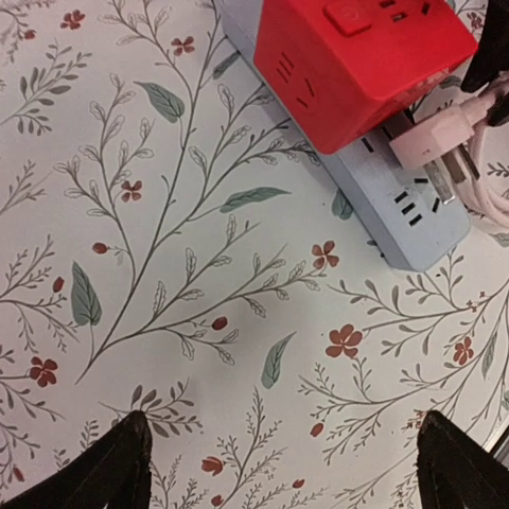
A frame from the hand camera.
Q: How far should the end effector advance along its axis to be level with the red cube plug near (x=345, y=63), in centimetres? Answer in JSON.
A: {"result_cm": 4.9}
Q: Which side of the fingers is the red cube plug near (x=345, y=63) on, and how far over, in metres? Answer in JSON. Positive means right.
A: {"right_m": 0.017}
